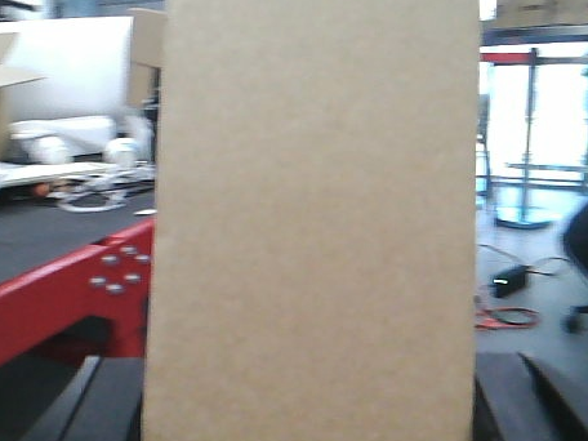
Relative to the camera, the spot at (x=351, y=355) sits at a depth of 0.092 metres.
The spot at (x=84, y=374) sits 0.110 metres from the camera.
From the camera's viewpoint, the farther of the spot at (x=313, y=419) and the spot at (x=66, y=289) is the spot at (x=66, y=289).
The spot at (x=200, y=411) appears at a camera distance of 0.092 metres.
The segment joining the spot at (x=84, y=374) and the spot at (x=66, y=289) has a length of 0.939 metres.
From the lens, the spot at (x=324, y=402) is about 0.091 metres away.
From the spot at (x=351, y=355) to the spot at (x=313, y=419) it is 0.011 metres.
